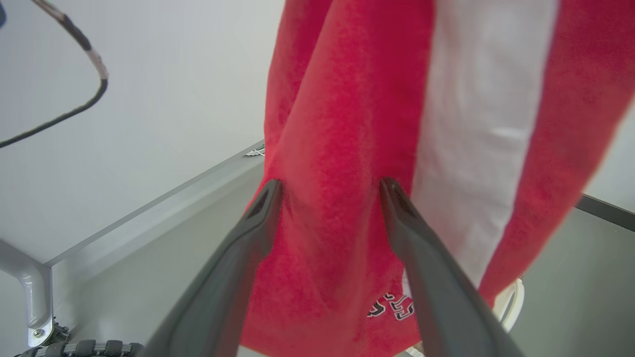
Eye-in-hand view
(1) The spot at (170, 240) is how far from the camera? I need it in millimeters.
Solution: Close to 690 millimeters.
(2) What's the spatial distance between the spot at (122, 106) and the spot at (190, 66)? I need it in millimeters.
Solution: Estimated: 166 millimeters.
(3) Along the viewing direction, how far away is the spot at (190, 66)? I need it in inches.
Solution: Maybe 21.8 inches.
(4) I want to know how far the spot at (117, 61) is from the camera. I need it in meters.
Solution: Maybe 0.460 meters.
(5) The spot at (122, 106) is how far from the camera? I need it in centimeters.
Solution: The depth is 49.7 centimeters.
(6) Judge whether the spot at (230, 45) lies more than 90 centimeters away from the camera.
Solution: No
